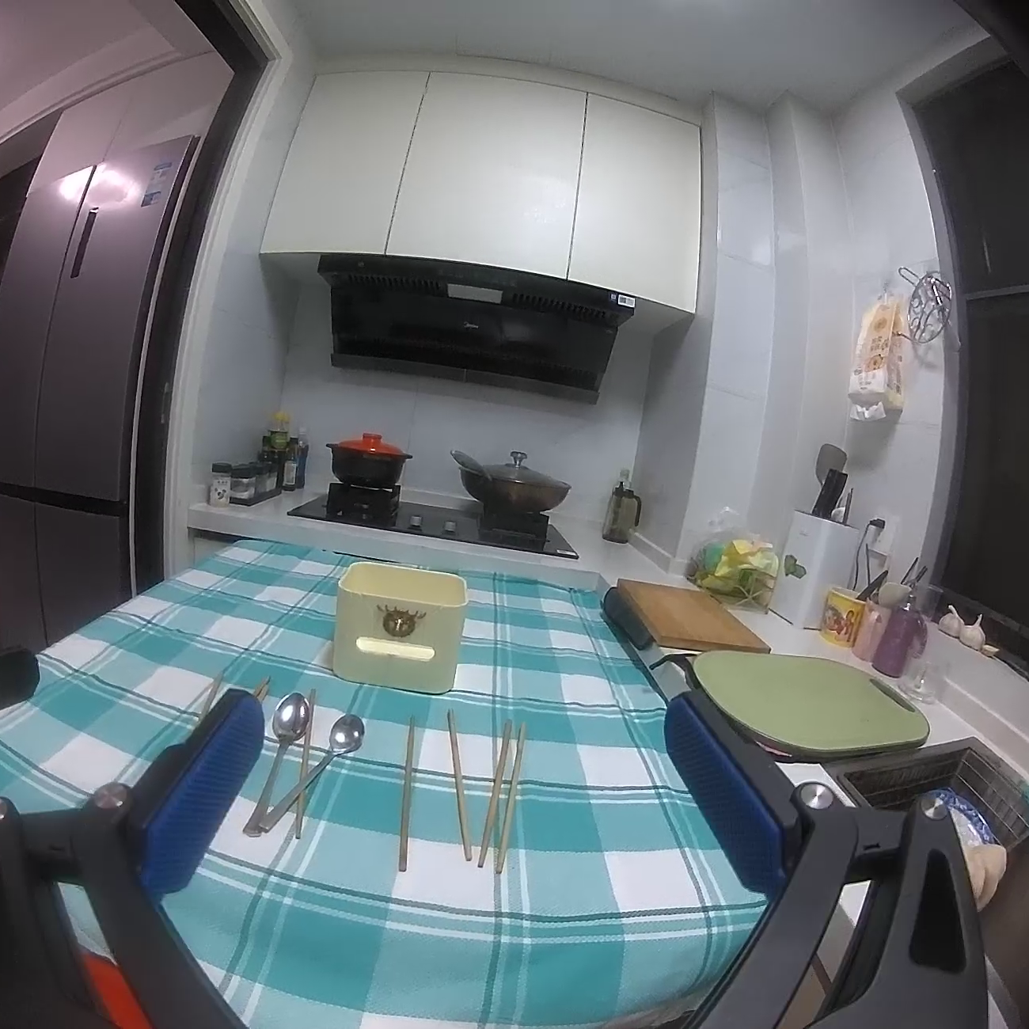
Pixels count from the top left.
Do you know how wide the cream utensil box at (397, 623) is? I'd estimate 6.1 inches.
